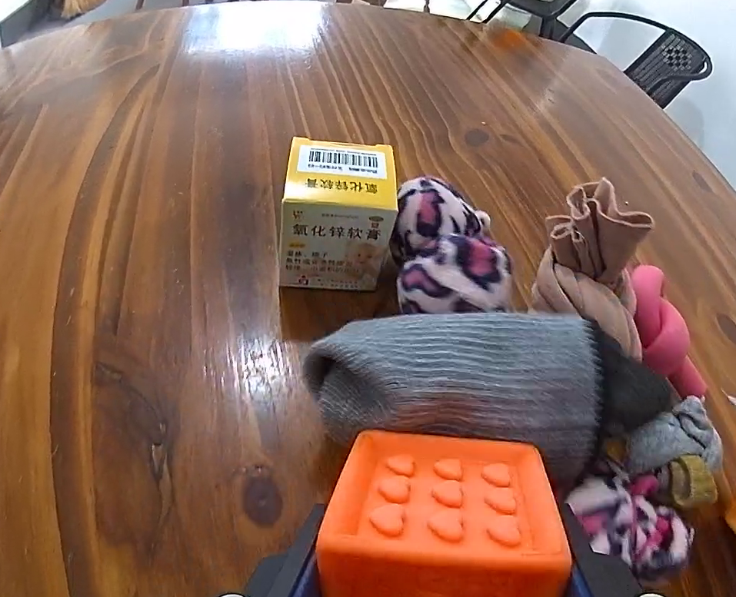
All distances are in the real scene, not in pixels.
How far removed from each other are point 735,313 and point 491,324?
0.882 feet

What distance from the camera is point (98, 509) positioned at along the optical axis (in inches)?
5.70

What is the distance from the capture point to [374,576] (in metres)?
0.08

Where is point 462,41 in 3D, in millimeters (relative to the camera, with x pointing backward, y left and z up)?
(-476, -92, 297)

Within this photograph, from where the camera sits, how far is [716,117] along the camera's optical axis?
1.50 metres

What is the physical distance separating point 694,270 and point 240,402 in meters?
0.32

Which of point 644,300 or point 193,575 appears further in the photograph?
point 644,300

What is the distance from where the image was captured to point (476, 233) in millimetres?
205

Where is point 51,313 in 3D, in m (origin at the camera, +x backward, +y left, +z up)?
(-0.194, 0.153, 0.001)

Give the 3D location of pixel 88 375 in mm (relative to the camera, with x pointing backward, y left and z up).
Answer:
(-178, 121, -26)

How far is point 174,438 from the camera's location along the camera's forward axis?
168mm

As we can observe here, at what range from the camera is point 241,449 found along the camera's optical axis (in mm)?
170

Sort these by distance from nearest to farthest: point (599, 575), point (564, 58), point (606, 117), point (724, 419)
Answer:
point (599, 575) → point (724, 419) → point (606, 117) → point (564, 58)

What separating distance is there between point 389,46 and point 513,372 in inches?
15.83

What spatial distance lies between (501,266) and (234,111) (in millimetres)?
231

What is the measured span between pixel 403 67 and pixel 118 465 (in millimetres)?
380

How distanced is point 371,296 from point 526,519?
0.481 ft

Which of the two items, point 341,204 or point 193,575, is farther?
point 341,204

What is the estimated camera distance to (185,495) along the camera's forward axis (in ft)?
0.51

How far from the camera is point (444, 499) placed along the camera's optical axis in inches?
3.74

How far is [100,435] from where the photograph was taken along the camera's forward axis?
0.16 metres

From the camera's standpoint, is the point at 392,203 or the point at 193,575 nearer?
the point at 193,575

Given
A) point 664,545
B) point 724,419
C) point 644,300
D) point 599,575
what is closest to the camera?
point 599,575
